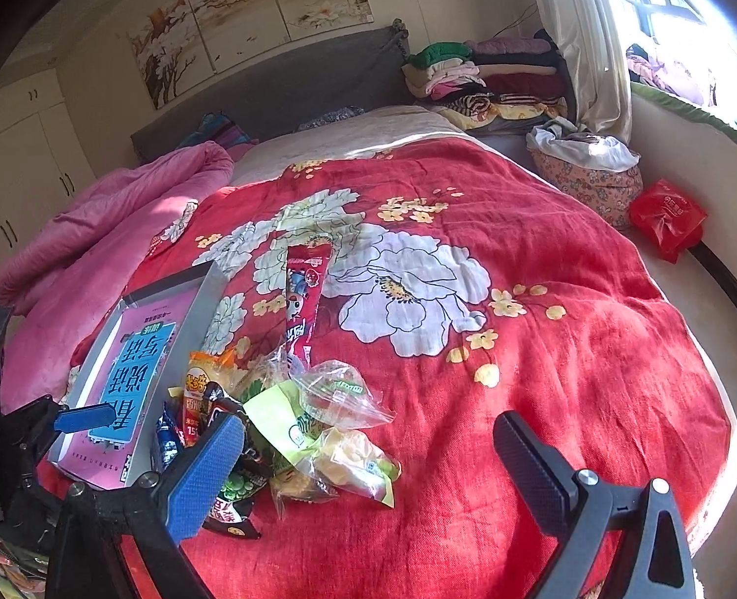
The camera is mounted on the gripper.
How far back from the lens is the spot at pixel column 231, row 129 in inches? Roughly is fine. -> ~65 in
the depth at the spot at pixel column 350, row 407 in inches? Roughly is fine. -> ~6 in
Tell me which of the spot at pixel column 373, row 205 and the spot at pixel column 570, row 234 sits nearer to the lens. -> the spot at pixel column 570, row 234
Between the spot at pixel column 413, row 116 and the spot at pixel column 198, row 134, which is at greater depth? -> the spot at pixel column 198, row 134
